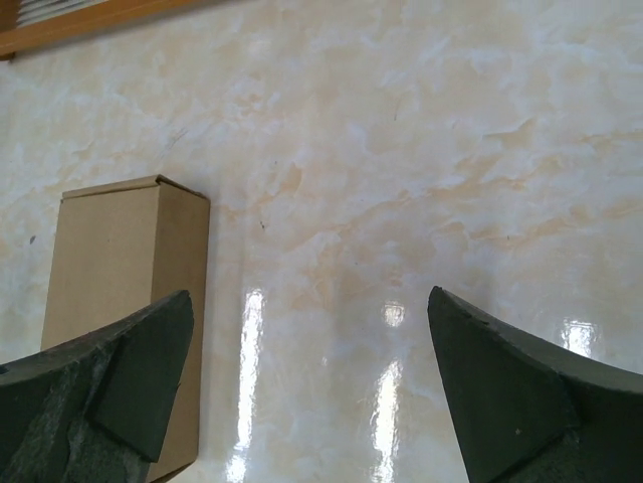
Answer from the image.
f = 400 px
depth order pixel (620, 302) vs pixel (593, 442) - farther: pixel (620, 302)
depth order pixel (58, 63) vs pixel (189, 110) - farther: pixel (58, 63)
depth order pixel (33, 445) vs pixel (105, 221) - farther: pixel (105, 221)
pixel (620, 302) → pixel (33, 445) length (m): 0.234
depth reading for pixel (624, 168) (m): 0.202
